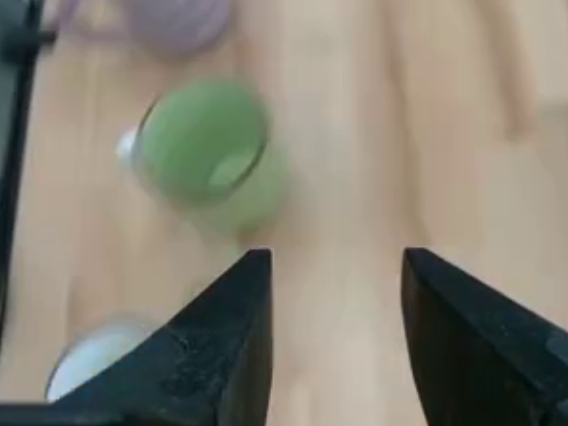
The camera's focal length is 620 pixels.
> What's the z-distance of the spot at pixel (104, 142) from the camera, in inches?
Looks like 21.0 inches.
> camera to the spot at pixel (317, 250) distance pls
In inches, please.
Estimated at 18.2 inches.
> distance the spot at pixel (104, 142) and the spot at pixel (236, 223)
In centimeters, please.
Around 15.7 centimeters, point to point.
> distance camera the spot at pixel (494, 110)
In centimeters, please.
The depth is 46.5 centimeters.
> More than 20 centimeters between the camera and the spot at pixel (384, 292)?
yep
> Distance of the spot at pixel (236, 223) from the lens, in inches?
The depth is 18.1 inches.
